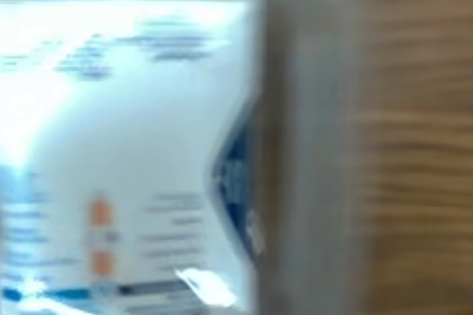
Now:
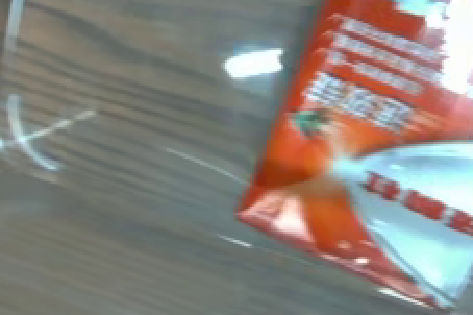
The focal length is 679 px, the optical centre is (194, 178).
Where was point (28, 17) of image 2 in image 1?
out of view
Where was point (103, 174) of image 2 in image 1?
out of view
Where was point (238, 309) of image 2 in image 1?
out of view
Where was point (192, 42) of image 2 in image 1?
out of view
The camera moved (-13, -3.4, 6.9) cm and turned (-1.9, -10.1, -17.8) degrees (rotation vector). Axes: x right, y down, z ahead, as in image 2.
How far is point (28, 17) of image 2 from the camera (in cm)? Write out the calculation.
In image 1: out of view, so can't triangulate
Depth by eye: about 24.7 cm
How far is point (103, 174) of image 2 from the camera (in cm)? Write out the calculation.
In image 1: out of view, so can't triangulate
Depth by eye: about 25.2 cm
